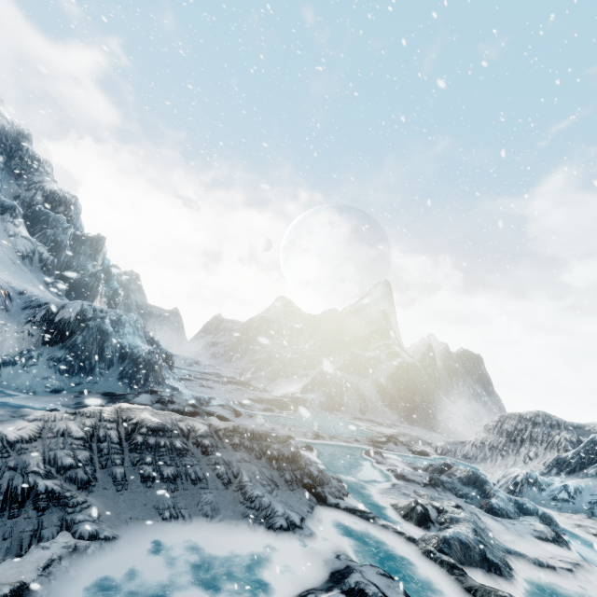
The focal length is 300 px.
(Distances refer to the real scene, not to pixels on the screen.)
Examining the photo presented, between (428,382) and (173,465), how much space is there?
51.1 meters

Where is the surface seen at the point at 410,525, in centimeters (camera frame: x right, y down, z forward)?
(336, 679, 892)

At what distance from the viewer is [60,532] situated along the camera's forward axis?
4.99 metres

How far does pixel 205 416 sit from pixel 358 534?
10.3 meters

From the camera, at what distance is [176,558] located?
5.52 metres

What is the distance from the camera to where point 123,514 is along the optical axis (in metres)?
5.96

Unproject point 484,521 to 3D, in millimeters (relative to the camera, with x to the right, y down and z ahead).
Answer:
(6522, 7829, 10461)

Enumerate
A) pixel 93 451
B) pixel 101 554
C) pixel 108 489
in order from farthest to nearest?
1. pixel 93 451
2. pixel 108 489
3. pixel 101 554

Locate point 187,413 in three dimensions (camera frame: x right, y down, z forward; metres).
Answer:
(-5.74, 5.93, 15.38)

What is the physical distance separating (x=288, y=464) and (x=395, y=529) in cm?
342

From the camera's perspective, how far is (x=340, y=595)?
4.86 metres

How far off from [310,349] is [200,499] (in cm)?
5747

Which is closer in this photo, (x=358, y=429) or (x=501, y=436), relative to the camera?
(x=501, y=436)

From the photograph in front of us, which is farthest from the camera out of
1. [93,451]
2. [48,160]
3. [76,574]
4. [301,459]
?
[48,160]

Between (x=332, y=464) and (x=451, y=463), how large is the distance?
19.8 feet

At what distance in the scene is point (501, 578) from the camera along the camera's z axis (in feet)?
22.9

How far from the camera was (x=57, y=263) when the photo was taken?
100ft

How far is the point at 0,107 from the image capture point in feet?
111

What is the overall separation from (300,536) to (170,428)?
4465 millimetres

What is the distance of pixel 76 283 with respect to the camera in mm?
30516

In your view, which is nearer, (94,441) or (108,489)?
(108,489)

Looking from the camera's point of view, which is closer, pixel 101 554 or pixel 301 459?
pixel 101 554

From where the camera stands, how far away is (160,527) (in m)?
6.05
